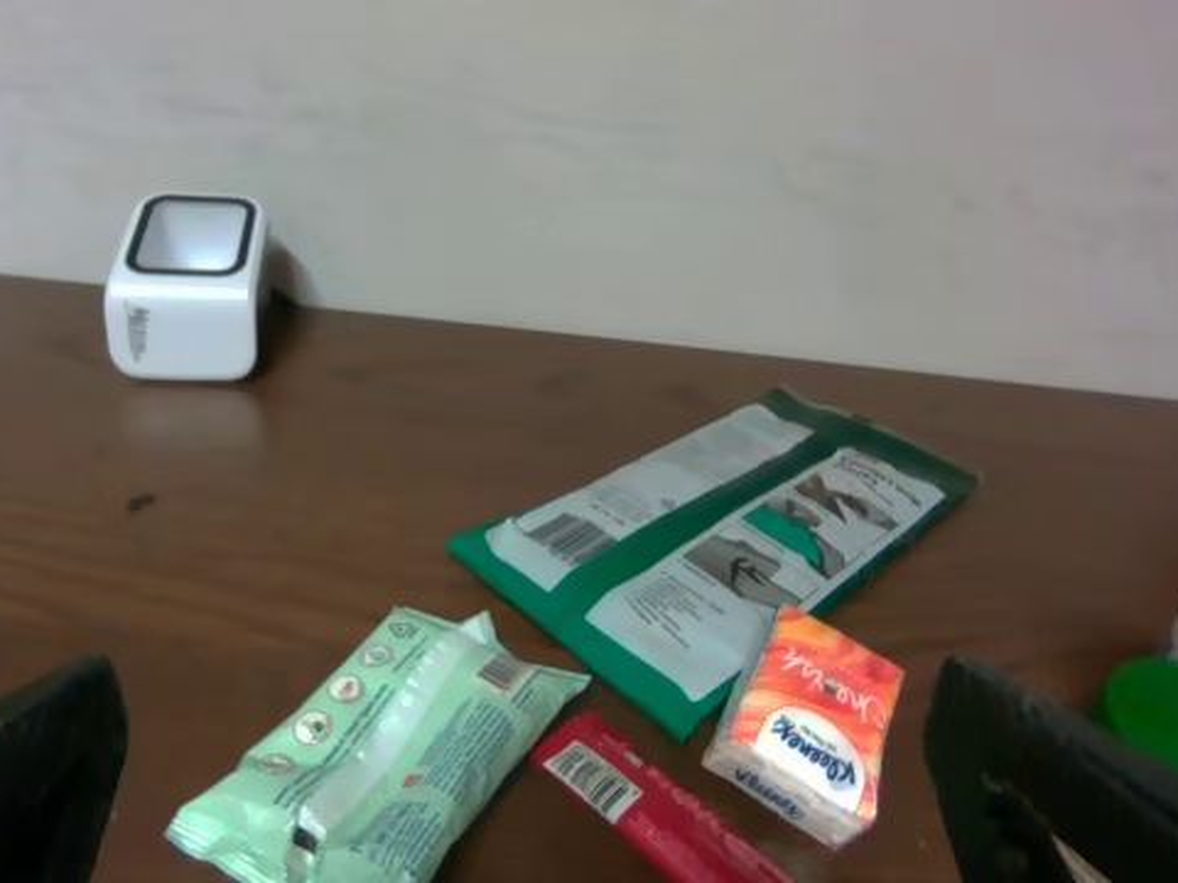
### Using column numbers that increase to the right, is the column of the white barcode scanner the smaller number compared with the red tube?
Yes.

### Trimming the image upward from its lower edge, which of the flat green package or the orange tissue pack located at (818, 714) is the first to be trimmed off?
The orange tissue pack.

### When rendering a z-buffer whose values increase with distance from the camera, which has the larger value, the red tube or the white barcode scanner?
The white barcode scanner.

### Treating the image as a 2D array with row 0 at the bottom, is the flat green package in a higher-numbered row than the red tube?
Yes.

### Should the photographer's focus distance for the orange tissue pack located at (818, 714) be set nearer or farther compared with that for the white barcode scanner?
Nearer.

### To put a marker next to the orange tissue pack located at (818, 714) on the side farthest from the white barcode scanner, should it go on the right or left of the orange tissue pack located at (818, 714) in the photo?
Right.

